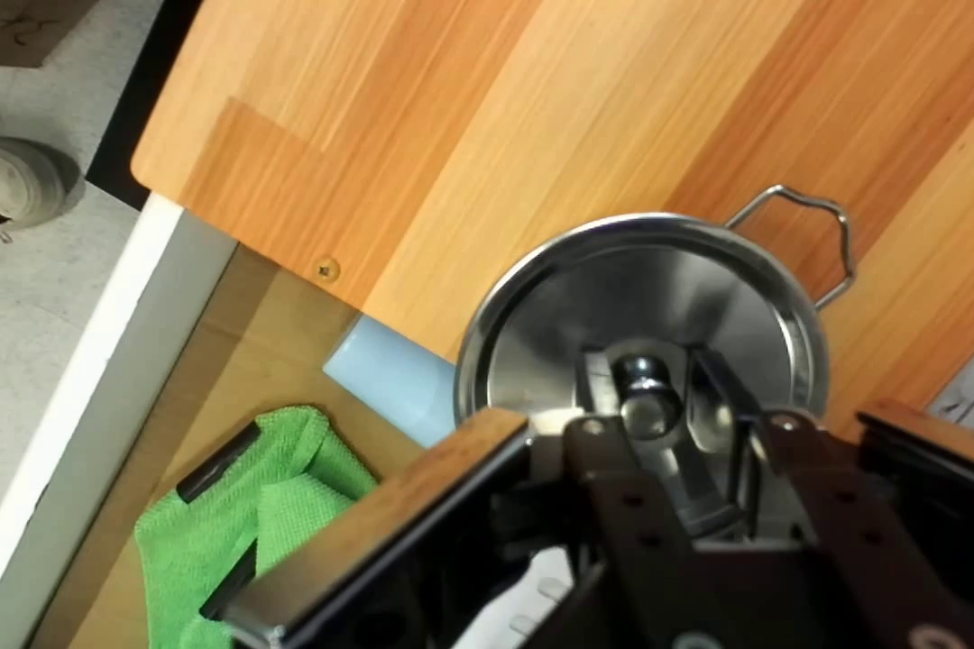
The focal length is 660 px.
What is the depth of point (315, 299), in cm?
29.3
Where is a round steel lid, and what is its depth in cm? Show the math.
Location: (654, 276)
Edges: (473, 317), (816, 312)
Size in pixels = sqrt((816 - 473)^2 + (317 - 312)^2) = 343 px
Actual size ≈ 9.2 cm
Distance = focal length * actual size / size in pixels = 660 * 9.2 / 343 = 17.7 cm
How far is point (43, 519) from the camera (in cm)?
25.2
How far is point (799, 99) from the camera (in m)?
0.185
